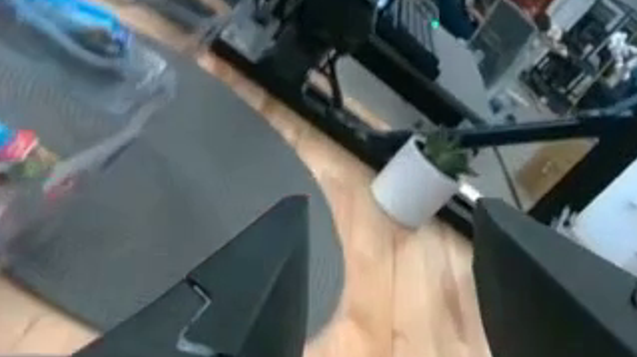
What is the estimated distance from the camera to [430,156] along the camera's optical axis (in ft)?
2.115

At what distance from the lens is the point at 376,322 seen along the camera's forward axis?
497 millimetres

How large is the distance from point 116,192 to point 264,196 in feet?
0.454

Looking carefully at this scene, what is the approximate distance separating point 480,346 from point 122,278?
13.14 inches

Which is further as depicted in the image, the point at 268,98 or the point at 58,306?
the point at 268,98

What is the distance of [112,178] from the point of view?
0.420 meters

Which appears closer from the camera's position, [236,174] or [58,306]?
[58,306]

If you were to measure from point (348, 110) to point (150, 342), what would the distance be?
683 mm

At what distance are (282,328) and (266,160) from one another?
0.487 metres

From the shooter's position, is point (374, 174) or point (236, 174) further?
point (374, 174)

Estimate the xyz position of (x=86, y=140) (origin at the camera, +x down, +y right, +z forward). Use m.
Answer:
(-0.026, -0.153, 0.431)

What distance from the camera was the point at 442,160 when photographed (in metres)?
0.641

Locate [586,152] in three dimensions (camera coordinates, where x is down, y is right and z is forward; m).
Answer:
(-0.030, 0.307, 0.733)

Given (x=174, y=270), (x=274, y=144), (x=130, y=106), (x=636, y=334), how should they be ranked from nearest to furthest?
(x=636, y=334) < (x=174, y=270) < (x=130, y=106) < (x=274, y=144)

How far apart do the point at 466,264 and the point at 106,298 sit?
0.420 m

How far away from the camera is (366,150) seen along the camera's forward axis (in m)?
0.717

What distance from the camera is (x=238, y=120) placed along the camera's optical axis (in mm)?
586

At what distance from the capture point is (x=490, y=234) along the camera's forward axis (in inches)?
3.79

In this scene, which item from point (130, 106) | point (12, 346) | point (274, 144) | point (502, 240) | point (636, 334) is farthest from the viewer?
point (274, 144)

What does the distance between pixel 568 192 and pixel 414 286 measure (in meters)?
0.280

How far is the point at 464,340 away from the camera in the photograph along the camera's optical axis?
56.1 centimetres

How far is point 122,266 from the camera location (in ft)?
1.228

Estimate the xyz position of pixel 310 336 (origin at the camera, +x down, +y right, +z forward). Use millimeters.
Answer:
(102, -5, 436)
